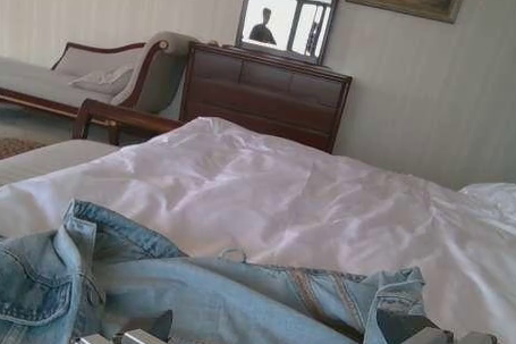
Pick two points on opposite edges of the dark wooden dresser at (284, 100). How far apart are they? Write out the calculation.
Real size ≈ 113.1 cm
Edges: (185, 80), (342, 112)
Apparent size = √((342 - 185)² + (112 - 80)²) = 160 px
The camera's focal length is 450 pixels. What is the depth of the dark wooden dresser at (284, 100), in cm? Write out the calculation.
Depth = focal length × real size / apparent size = 450 × 113.1 / 160 = 318.1 cm
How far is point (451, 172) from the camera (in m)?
3.521
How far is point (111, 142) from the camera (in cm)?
311.0
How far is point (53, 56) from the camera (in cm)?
377.9
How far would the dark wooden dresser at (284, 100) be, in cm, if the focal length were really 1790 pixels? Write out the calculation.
Depth = focal length × real size / apparent size = 1790 × 113.1 / 160 = 1265.3 cm
